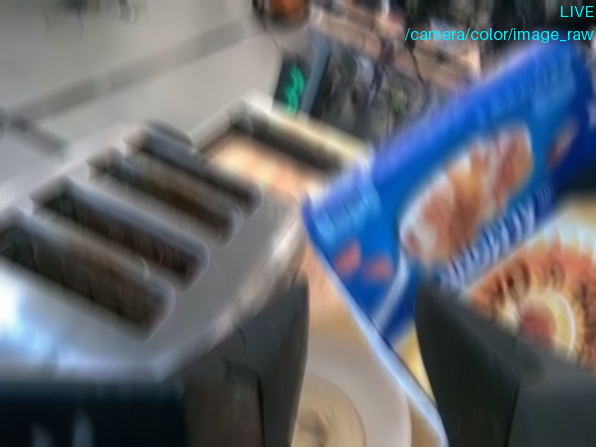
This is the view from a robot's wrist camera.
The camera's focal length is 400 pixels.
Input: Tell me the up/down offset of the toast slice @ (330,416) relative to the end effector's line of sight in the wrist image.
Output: 11.2 inches down
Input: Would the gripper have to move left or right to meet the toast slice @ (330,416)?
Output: left
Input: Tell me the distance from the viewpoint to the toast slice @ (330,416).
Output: 17.1 inches
